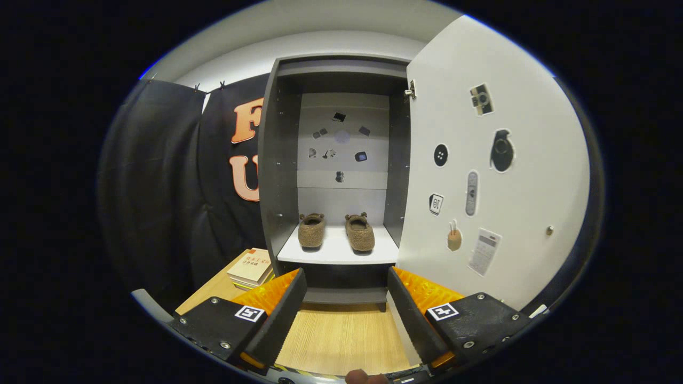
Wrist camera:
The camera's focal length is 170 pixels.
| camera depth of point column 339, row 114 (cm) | 57.8 |
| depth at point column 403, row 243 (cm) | 37.8 |
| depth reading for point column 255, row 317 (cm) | 6.2 |
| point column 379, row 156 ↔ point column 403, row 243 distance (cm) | 38.1 |
